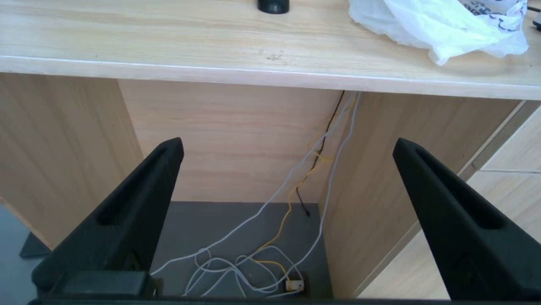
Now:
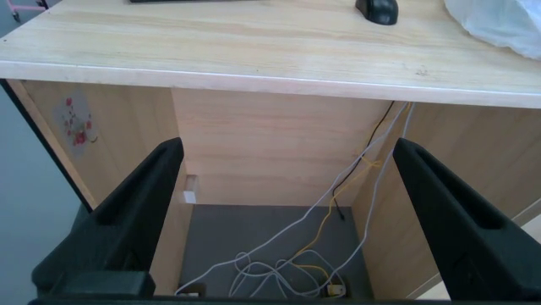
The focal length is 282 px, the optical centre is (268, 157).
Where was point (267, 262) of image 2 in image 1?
[227, 258]
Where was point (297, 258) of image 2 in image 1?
[257, 254]
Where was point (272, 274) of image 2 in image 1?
[231, 269]
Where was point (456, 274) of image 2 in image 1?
on the gripper
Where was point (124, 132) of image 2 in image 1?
[41, 124]
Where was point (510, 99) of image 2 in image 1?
[354, 82]
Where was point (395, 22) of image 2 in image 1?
[285, 11]
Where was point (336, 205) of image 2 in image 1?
[300, 202]
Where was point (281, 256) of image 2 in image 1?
[242, 252]
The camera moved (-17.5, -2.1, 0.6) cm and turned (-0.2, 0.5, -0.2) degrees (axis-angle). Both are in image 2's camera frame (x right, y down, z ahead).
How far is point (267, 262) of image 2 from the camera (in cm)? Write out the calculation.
Same point in image 1: (227, 258)
Lens distortion: small
Without the rotation = (227, 258) rotated by (0.2, -0.5, 0.2) degrees = (224, 257)
Parallax in x = 224 - 267 = -43 px
Pixels from centre = 224 - 268 = -44 px
Depth = (focal length × move right - pixels from centre × move ahead) / parallax = (282 × (-17.5) - (-44) × 0.6) / (-43) = (-4935 - (-26.4)) / (-43) = -4908.6 / (-43) = 114.2 cm
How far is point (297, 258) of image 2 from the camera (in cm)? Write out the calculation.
Same point in image 1: (257, 254)
Lens distortion: small
Without the rotation = (257, 254) rotated by (0.2, -0.5, 0.2) degrees = (254, 253)
Parallax in x = 254 - 297 = -43 px
Pixels from centre = 254 - 268 = -14 px
Depth = (focal length × move right - pixels from centre × move ahead) / parallax = (282 × (-17.5) - (-14) × 0.6) / (-43) = (-4935 - (-8.4)) / (-43) = -4926.6 / (-43) = 114.6 cm
